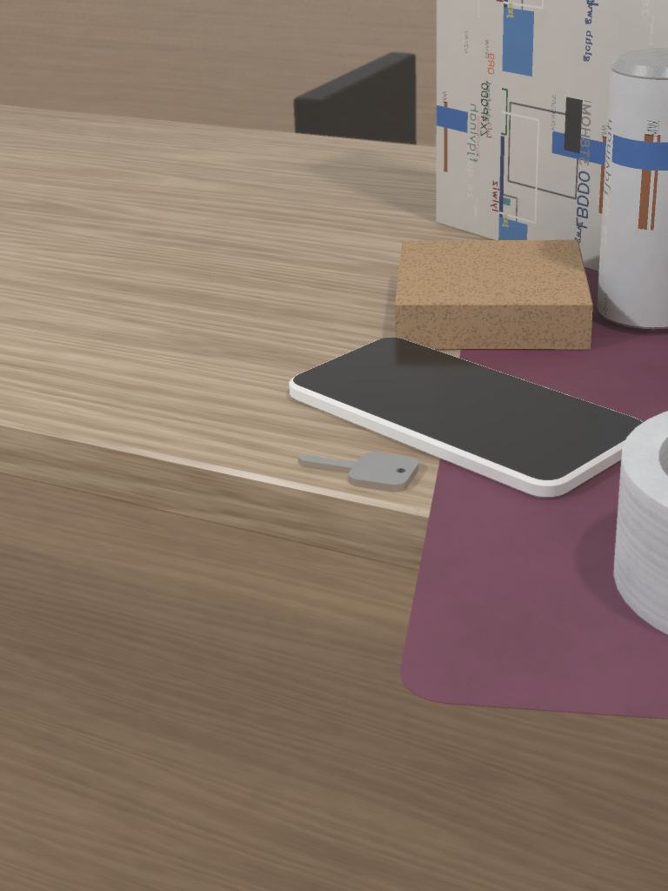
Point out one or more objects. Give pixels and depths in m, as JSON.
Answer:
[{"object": "box", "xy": [493, 295], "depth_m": 0.695}]

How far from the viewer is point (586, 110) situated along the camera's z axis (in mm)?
760

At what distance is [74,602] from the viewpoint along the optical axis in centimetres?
164.4

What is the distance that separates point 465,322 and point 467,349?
0.01 metres

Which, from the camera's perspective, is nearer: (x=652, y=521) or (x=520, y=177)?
(x=652, y=521)

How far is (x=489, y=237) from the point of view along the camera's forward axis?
0.85 metres

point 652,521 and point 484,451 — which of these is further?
point 484,451

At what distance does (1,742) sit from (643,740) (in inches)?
25.54

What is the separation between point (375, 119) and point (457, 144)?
2.07 metres

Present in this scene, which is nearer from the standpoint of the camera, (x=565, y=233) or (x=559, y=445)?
(x=559, y=445)

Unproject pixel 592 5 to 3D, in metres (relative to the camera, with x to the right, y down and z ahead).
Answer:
(0.137, -0.232, 0.734)

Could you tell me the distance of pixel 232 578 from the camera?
5.511 feet

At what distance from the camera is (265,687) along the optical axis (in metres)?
1.48

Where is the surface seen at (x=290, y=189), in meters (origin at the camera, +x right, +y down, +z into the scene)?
(-0.030, -0.177, 0.958)

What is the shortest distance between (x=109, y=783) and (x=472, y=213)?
0.75 m

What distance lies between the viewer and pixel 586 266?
0.80m

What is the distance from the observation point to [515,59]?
787 mm

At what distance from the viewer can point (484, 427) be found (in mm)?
602
